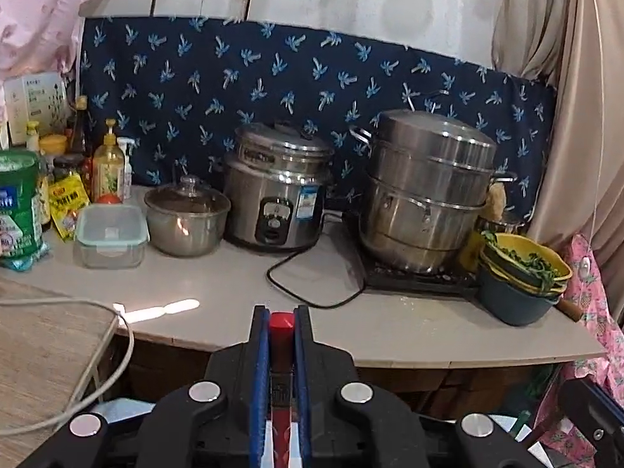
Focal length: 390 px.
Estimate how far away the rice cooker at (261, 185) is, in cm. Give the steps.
Real size ≈ 22.7 cm
Edge pixels: (224, 183), (325, 190)
Size in pixels = sqrt((325 - 224)^2 + (190 - 183)^2) = 101 px
Depth = focal length * real size / size in pixels = 390 * 22.7 / 101 = 87.7 cm
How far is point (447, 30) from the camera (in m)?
1.072
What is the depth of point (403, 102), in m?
1.036
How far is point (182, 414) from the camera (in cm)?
6.8
